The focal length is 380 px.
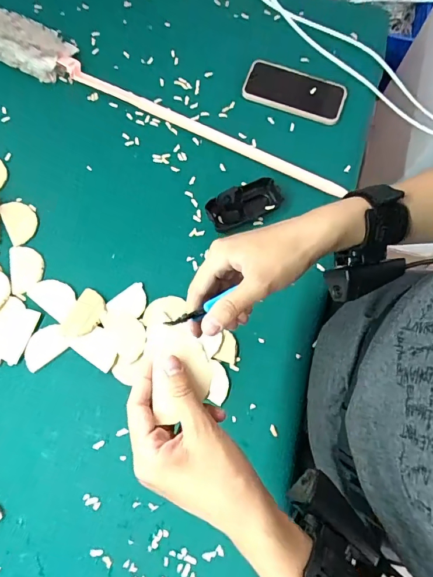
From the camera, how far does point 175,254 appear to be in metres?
0.542

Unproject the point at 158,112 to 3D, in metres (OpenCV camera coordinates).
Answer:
(-0.093, -0.282, 0.606)

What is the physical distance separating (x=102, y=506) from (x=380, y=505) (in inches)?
12.35

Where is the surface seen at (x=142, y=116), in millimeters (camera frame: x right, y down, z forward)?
(-119, -276, 607)

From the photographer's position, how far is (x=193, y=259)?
0.539 m

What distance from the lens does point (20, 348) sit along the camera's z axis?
0.490m

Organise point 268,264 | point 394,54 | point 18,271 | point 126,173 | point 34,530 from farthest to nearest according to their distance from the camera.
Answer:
point 394,54, point 126,173, point 18,271, point 34,530, point 268,264

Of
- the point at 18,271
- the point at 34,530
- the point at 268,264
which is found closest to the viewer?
the point at 268,264

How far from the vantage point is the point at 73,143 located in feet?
1.946

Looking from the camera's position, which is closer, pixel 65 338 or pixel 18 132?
pixel 65 338

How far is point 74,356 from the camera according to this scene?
1.593 feet

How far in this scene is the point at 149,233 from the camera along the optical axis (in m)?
0.553

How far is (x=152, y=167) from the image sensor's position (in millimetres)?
586

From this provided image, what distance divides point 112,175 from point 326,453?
47.5cm

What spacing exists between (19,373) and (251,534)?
37.0 centimetres

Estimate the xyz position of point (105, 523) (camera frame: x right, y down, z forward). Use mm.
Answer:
(-129, 273, 441)

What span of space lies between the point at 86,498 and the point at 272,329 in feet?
0.997

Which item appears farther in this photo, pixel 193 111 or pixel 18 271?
pixel 193 111

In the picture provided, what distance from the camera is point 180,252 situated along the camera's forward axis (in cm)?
54.4

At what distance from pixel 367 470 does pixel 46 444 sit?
36.6cm

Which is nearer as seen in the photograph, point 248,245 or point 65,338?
point 248,245

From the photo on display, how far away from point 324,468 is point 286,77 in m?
0.581

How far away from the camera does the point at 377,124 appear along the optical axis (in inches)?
28.74
